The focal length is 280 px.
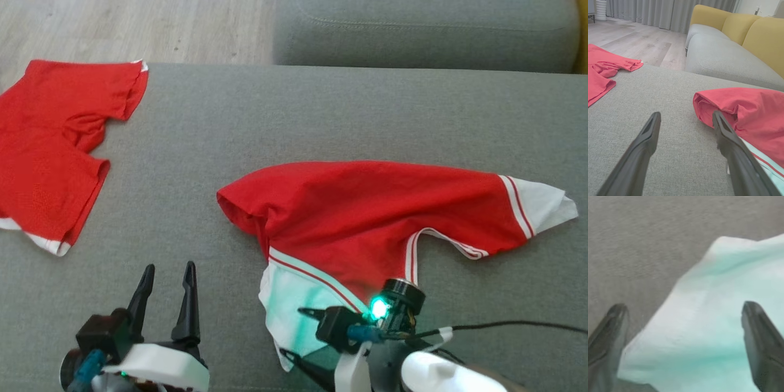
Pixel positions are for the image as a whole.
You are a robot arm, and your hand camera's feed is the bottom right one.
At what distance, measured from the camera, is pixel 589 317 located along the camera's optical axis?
0.586ft

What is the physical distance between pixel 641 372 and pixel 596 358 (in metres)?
0.06

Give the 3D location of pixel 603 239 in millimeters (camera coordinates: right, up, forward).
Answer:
(-61, 40, 203)

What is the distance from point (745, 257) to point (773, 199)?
0.10m

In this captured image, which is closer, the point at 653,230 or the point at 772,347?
the point at 772,347

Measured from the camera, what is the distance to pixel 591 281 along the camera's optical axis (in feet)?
0.62

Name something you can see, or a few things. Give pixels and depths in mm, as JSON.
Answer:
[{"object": "white panel", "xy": [725, 299], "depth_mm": 140}]

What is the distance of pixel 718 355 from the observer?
0.464 ft

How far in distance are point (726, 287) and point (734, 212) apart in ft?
0.29

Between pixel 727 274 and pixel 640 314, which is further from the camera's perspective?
pixel 640 314

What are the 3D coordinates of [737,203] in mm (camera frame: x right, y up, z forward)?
(39, 68, 212)

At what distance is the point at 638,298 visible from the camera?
0.589 ft

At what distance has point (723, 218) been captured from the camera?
0.673 feet

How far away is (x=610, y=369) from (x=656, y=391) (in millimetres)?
75

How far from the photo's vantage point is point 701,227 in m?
0.20

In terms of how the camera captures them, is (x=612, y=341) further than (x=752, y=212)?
No

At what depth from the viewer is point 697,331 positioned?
13.4 cm

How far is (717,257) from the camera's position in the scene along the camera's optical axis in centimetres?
13.8
